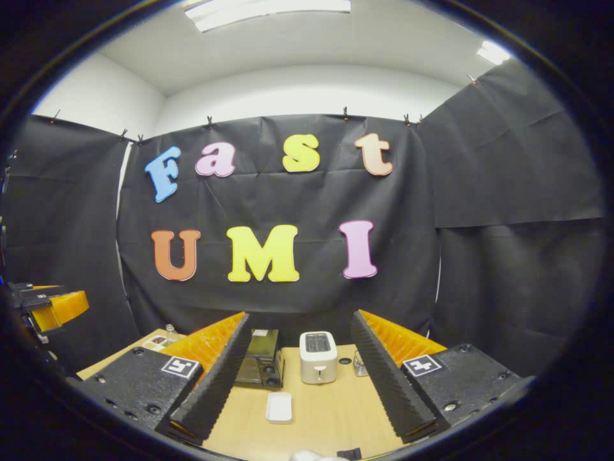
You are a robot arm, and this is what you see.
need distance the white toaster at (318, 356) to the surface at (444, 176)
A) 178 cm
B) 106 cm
B
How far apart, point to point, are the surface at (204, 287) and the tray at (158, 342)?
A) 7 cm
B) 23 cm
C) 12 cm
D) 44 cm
D
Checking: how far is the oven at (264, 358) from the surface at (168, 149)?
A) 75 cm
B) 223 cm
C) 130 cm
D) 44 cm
C
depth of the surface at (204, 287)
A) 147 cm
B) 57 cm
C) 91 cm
C
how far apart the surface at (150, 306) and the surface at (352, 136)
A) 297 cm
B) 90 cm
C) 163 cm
C
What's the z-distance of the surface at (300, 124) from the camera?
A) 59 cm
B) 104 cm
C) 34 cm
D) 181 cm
B
